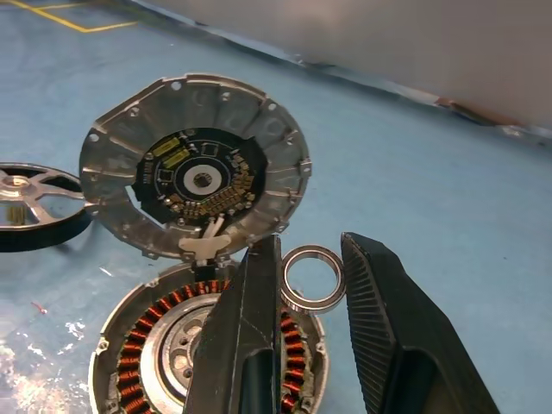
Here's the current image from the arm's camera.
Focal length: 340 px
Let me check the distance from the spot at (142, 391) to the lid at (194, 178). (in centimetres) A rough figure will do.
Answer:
9 cm
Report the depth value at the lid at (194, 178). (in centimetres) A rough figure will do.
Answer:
15 cm
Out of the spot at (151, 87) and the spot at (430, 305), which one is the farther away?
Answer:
the spot at (151, 87)
